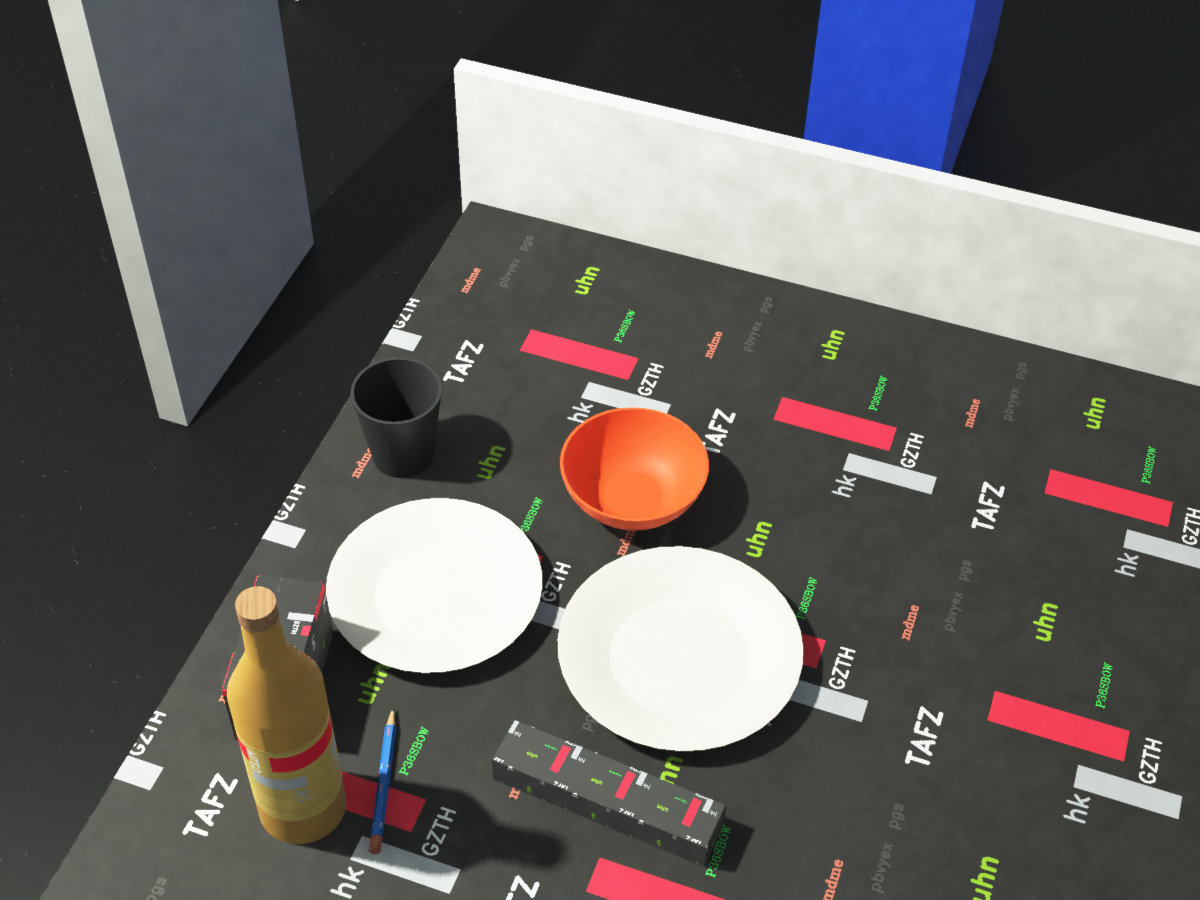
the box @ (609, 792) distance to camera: 1.5 m
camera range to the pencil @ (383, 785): 1.5 m
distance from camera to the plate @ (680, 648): 1.6 m
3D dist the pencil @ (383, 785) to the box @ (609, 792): 0.2 m
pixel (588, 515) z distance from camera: 1.7 m
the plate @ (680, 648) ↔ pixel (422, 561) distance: 0.3 m
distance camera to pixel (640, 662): 1.6 m
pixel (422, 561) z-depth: 1.7 m
